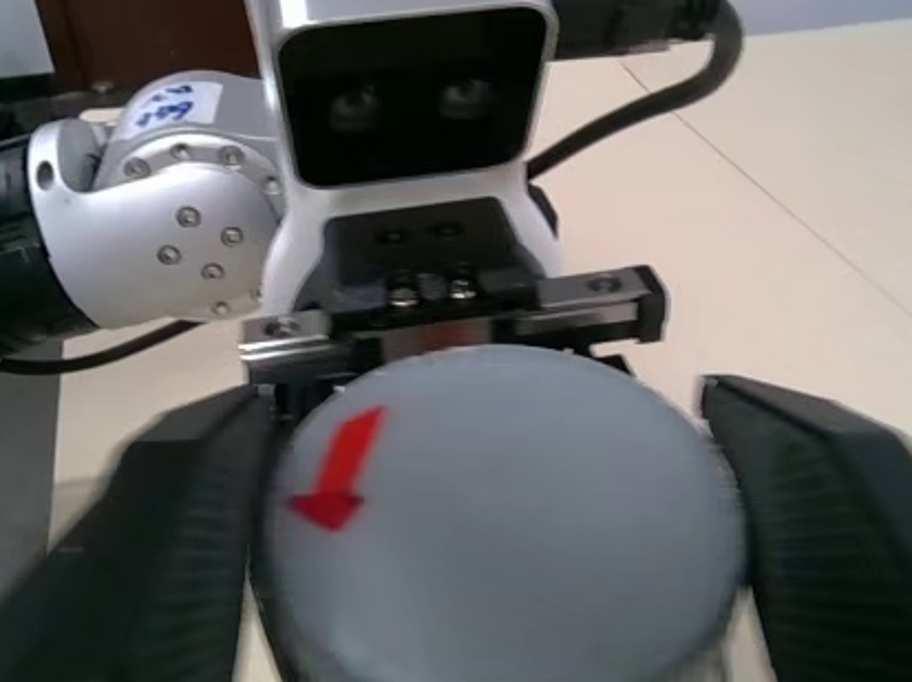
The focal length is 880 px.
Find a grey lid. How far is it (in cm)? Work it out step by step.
Location: (515, 603)
Opposite edges: (276, 488), (725, 619)
Span in the image = √((725 - 276)² + (619 - 488)²) = 468 px
True span ≈ 4.4 cm
Distance from the camera = focal length × true span / span in the image = 880 × 4.4 / 468 = 8.3 cm
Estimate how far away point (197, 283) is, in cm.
22.8
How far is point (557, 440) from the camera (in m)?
0.091
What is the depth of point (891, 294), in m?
0.427
